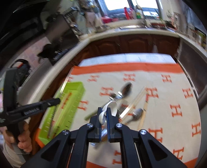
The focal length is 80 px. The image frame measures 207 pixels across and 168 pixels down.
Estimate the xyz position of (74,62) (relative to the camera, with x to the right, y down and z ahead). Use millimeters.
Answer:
(-260, -228, 629)

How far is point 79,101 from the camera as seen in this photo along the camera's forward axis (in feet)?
1.02

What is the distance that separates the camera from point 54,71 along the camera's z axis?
1.420 feet

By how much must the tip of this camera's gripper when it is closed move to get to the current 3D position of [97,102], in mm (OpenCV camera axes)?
(-26, 15, 161)

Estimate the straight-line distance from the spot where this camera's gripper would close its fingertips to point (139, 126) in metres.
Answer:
0.14

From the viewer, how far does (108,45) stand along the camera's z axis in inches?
32.26

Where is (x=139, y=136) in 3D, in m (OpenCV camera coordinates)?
(0.035, 0.048, 0.063)

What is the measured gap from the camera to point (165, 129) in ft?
0.50

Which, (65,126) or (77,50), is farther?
(77,50)

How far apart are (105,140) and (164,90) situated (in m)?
0.27

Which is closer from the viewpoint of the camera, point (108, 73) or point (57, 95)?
point (57, 95)

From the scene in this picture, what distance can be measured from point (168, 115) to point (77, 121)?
0.31 m

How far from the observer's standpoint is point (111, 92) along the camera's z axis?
0.30 m

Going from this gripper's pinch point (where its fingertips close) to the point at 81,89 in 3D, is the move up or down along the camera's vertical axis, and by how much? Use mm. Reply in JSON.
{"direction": "up", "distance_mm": 36}

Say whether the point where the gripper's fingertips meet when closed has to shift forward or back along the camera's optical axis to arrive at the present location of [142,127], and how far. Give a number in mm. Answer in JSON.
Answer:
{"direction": "forward", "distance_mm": 56}

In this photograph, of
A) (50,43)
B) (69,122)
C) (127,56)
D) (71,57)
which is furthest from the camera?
(50,43)

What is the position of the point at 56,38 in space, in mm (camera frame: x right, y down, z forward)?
(-610, -648, 736)

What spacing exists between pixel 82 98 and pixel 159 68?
391 mm

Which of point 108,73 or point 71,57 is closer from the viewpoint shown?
point 108,73

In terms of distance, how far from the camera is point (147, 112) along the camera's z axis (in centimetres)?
20.9

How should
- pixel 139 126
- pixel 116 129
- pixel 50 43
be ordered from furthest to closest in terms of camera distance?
1. pixel 50 43
2. pixel 139 126
3. pixel 116 129

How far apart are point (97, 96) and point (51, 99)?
0.591ft

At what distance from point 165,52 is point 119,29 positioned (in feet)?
2.11

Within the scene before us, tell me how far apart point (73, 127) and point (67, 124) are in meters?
0.02

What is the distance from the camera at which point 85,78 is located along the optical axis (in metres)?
0.41

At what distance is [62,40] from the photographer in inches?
22.90

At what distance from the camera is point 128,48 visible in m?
0.79
